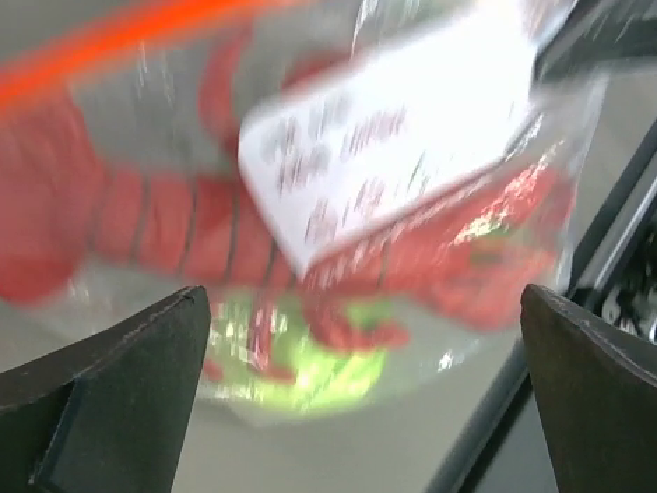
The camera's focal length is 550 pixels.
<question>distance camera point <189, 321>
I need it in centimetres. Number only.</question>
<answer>13.8</answer>
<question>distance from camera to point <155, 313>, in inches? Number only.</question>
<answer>4.9</answer>
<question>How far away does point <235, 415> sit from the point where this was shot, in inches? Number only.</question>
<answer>13.3</answer>
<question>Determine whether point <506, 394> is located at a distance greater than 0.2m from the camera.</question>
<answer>Yes</answer>
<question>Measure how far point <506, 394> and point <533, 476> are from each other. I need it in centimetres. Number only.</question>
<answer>7.1</answer>
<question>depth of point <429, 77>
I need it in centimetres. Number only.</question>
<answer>18.0</answer>
